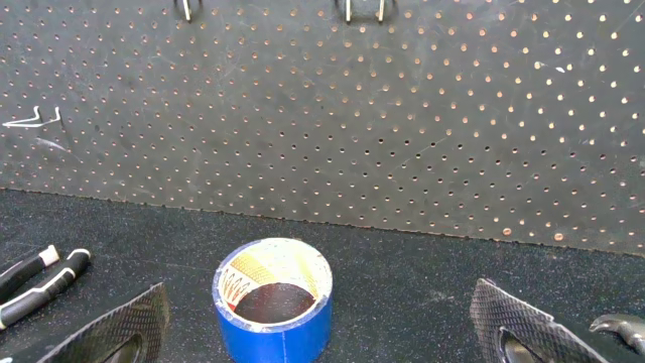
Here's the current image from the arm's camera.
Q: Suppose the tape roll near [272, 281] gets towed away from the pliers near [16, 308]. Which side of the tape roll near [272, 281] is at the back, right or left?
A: Left.
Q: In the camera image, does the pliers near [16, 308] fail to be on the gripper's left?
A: No.
